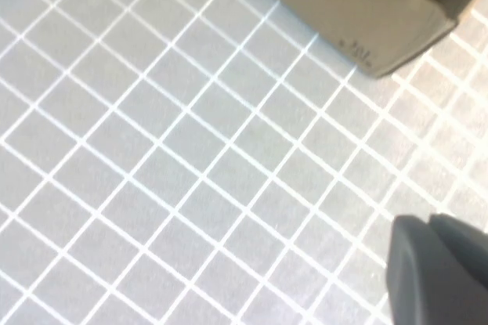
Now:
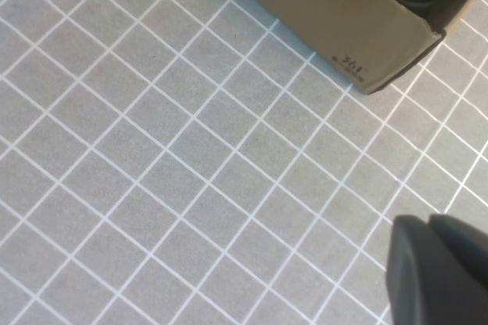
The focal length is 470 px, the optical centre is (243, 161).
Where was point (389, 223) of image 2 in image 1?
[387, 217]
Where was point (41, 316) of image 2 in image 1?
[34, 313]
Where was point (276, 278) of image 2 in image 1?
[272, 272]
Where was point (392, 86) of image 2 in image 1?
[393, 76]
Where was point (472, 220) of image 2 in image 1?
[471, 212]
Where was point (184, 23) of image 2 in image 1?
[176, 11]
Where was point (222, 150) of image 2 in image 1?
[216, 143]
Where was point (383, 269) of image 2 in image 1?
[380, 264]
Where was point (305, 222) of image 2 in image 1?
[301, 215]
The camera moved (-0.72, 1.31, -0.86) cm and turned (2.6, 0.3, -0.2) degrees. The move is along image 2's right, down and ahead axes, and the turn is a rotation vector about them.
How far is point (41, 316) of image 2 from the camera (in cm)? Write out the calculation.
Same point in image 1: (34, 313)
Lens distortion: small
Corrected for the turn = (34, 313) rotated by (-2.6, -0.3, 0.2) degrees = (27, 337)
Parallax in y = 337 - 316 = 21 px
Pixels from centre = 337 - 161 = 176 px
Depth = (focal length · move down - pixels from centre · move ahead) / parallax = (470 · 1.31 - 176 · (-0.86)) / 21 = (615.7 - (-151.36)) / 21 = 767.06 / 21 = 36.5 cm
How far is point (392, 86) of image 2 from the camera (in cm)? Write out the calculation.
Same point in image 1: (393, 76)
Lens distortion: small
Corrected for the turn = (393, 76) rotated by (-2.6, -0.3, 0.2) degrees = (389, 98)
Parallax in y = 98 - 86 = 12 px
Pixels from centre = 98 - 161 = -63 px
Depth = (focal length · move down - pixels from centre · move ahead) / parallax = (470 · 1.31 - (-63) · (-0.86)) / 12 = (615.7 - 54.18) / 12 = 561.52 / 12 = 46.8 cm
